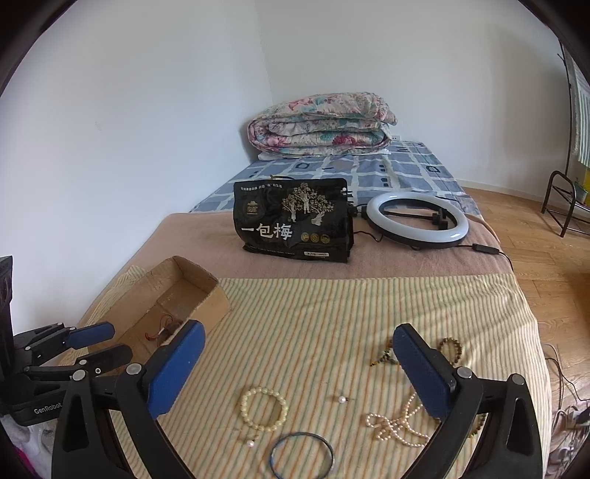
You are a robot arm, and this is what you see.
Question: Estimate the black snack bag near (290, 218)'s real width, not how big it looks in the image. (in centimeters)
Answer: 15.0 cm

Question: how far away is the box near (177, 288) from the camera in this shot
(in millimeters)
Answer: 413 mm

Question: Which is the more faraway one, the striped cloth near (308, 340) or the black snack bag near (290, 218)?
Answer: the black snack bag

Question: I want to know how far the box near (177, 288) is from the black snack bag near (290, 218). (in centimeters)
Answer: 26.8 cm

